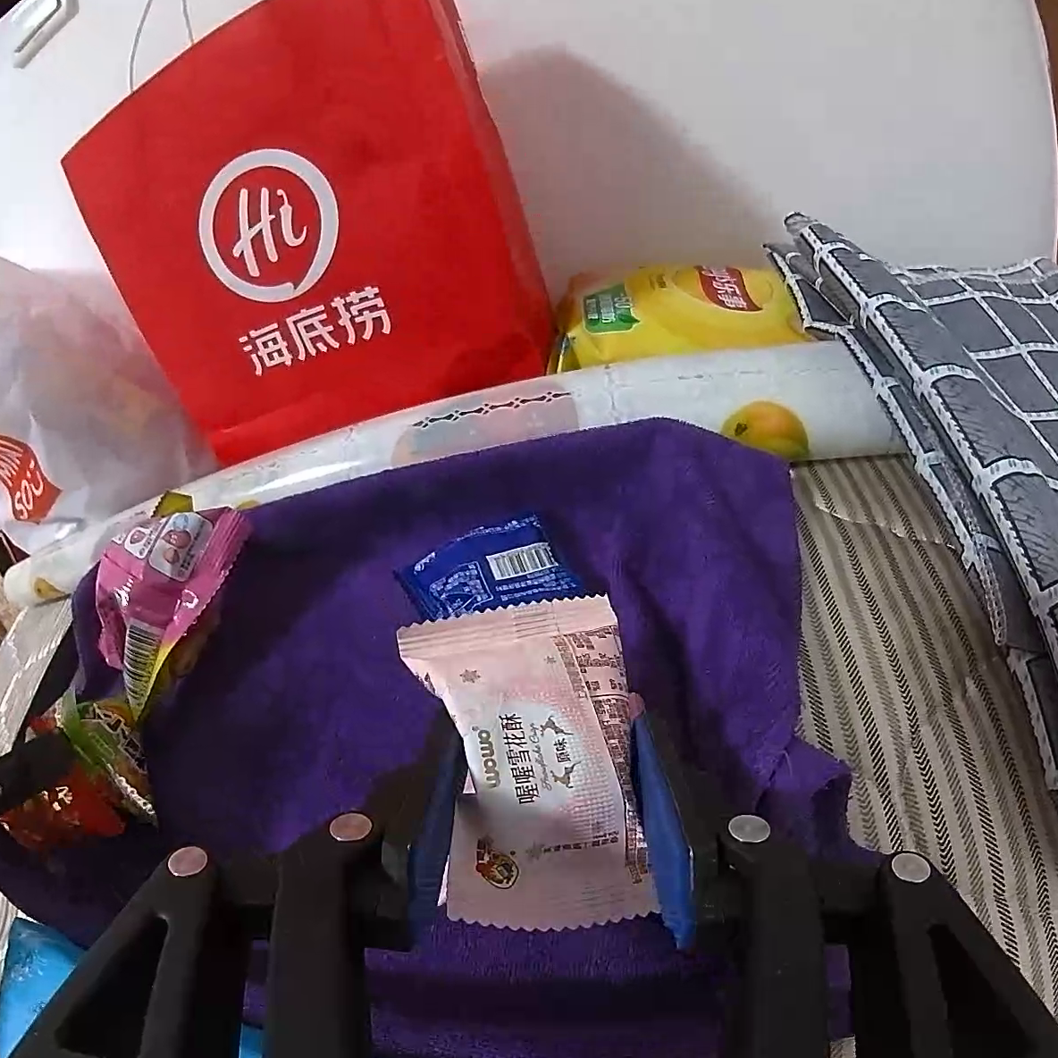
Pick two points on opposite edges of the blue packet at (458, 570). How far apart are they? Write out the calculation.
True size ~ 6.1 cm
Edges: (400, 581), (554, 554)
Size in the image = sqrt((554 - 400)**2 + (581 - 554)**2) = 156 px
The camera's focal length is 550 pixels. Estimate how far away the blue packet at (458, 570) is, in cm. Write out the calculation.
Depth = focal length * true size / size in the image = 550 * 6.1 / 156 = 21.5 cm
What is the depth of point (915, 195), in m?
0.256
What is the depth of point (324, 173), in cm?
18.0
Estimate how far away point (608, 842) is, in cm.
10.4
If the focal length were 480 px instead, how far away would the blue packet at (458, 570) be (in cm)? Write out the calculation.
Depth = focal length * true size / size in the image = 480 * 6.1 / 156 = 18.8 cm
